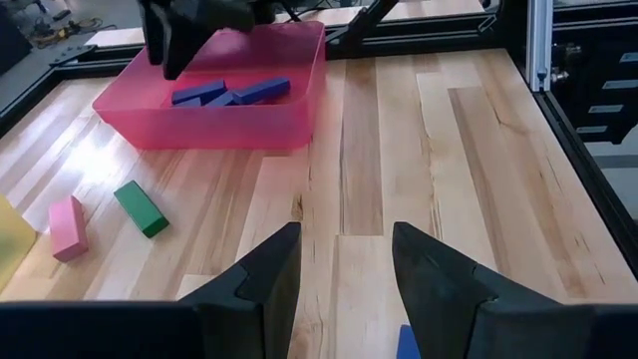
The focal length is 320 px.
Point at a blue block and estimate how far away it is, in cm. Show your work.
Location: (273, 88)
Opposite edges: (236, 100), (289, 82)
Span in the image = sqrt((289 - 236)^2 + (100 - 82)^2) = 56 px
Actual span: about 7.9 cm
Depth = focal length * actual span / span in the image = 320 * 7.9 / 56 = 45.1 cm
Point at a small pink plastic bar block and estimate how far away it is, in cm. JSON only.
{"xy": [70, 240], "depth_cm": 31.1}
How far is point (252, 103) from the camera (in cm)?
43.8
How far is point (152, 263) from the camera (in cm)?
30.2
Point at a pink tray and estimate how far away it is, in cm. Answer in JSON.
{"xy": [244, 59], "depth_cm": 49.4}
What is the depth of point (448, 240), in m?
0.280
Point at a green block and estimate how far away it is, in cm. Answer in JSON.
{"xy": [150, 219], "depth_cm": 31.6}
